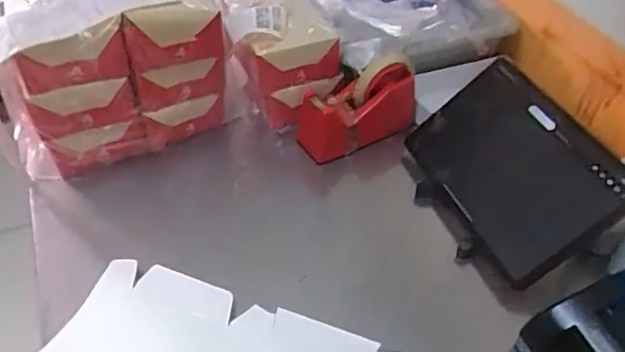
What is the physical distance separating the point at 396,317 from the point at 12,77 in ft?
1.883

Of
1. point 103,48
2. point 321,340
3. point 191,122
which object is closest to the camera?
point 321,340

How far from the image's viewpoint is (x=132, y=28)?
2.026ft

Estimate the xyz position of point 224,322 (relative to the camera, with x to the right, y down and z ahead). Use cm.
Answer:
(-8.6, 14.4, 55.4)

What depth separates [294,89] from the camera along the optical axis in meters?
0.733

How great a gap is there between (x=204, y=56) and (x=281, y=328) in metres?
0.330

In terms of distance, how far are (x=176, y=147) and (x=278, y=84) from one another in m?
0.159

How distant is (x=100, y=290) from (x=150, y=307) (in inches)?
2.17

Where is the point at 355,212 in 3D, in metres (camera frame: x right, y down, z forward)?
(0.061, 0.052, 0.801)

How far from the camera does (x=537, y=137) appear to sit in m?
0.625

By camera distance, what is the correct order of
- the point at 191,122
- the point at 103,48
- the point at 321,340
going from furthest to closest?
the point at 191,122
the point at 103,48
the point at 321,340

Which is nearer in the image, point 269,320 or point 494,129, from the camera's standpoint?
point 269,320

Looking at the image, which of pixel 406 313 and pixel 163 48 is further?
pixel 406 313

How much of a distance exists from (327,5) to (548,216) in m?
0.396

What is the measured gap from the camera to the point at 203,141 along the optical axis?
771 millimetres

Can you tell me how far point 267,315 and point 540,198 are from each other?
0.314m

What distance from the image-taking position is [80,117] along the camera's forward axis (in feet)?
2.113

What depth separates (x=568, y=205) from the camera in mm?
578

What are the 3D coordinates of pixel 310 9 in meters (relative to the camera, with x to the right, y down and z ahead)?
(-0.003, -0.221, 0.749)

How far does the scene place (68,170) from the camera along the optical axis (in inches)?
27.10

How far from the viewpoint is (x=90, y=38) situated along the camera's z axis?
60.4cm

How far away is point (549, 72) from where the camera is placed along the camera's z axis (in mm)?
791
